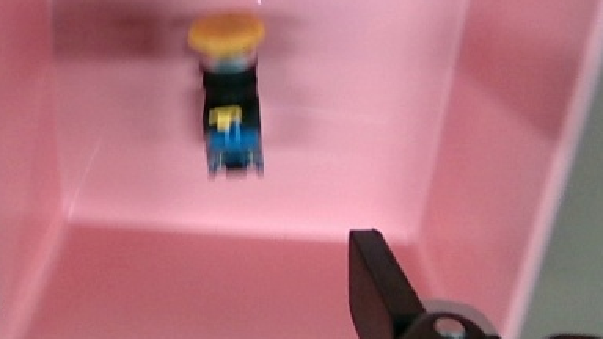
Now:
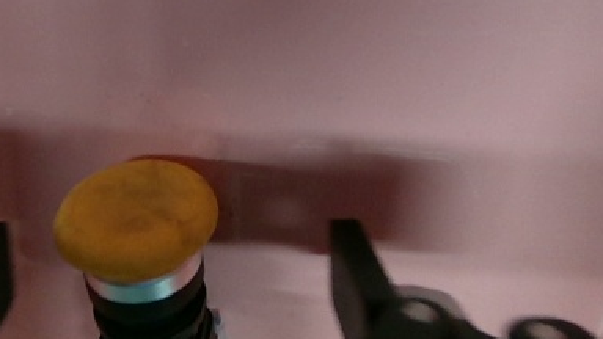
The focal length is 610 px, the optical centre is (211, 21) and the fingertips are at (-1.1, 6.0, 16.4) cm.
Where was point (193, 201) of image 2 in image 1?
[252, 24]
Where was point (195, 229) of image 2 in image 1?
[254, 40]
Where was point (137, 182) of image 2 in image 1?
[223, 17]
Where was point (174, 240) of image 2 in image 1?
[246, 38]
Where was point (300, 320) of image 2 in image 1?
[299, 104]
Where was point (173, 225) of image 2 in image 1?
[245, 32]
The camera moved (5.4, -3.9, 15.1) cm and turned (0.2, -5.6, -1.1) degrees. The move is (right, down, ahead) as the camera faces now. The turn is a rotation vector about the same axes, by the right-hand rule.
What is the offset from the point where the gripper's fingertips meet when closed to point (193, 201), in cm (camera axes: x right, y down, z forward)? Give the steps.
Same point in image 1: (252, 24)
Lens distortion: small
With the camera's turn undone = (252, 24) rotated by (-0.2, 5.6, 1.1) degrees = (312, 28)
Disparity in y = 28 - 201 = -173 px
Pixels from centre = 28 - 21 = 7 px
Depth = (focal length * move down - pixels from centre * move ahead) / disparity = (610 * (-3.9) - 7 * 15.1) / (-173) = (-2379 - 105.7) / (-173) = -2484.7 / (-173) = 14.4 cm
Right of the camera = (x - centre x) * depth / focal length = (193 - 211) * 14.4 / 610 = -0.4 cm
Down from the camera = (y - centre y) * depth / focal length = (201 - 21) * 14.4 / 610 = 4.2 cm
Offset = (right, down, depth) - fingertips = (-0.4, 4.2, 14.4) - (-1.1, 6.0, 16.4) = (0.7, -1.8, -2.0) cm
Between the fingers? no
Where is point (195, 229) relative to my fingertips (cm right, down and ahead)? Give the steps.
Same point in image 1: (254, 40)
Lens distortion: small
With the camera's turn undone = (254, 40) rotated by (-0.2, 5.6, 1.1) degrees = (314, 44)
Disparity in y = 44 - 229 = -185 px
Pixels from centre = 44 - 21 = 23 px
Depth = (focal length * move down - pixels from centre * move ahead) / disparity = (610 * (-3.9) - 23 * 15.1) / (-185) = (-2379 - 347.3) / (-185) = -2726.3 / (-185) = 14.7 cm
Right of the camera = (x - centre x) * depth / focal length = (195 - 211) * 14.7 / 610 = -0.4 cm
Down from the camera = (y - centre y) * depth / focal length = (229 - 21) * 14.7 / 610 = 5.0 cm
Offset = (right, down, depth) - fingertips = (-0.4, 5.0, 14.7) - (-1.1, 6.0, 16.4) = (0.7, -1.0, -1.7) cm
Between the fingers? maybe
